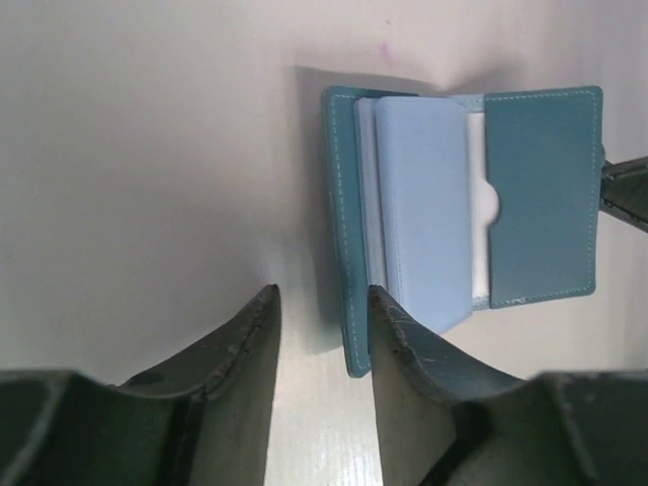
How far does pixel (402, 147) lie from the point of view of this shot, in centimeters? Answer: around 16.0 centimeters
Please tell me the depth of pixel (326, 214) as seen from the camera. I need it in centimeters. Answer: around 16.6 centimeters
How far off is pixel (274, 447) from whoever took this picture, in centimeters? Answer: around 16.2 centimeters
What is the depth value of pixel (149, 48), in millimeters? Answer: around 123 millimeters
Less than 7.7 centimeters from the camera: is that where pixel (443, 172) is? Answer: no
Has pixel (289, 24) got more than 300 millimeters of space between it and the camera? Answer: no
